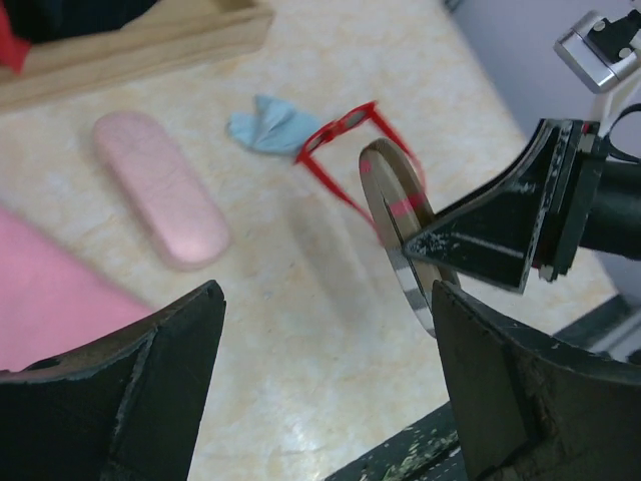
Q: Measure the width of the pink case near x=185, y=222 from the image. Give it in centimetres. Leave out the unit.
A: 5.9
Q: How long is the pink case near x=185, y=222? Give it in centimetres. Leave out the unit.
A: 15.7
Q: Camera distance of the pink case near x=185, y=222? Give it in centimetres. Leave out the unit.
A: 32.7
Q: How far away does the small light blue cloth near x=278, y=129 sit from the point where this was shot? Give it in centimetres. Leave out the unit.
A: 44.8
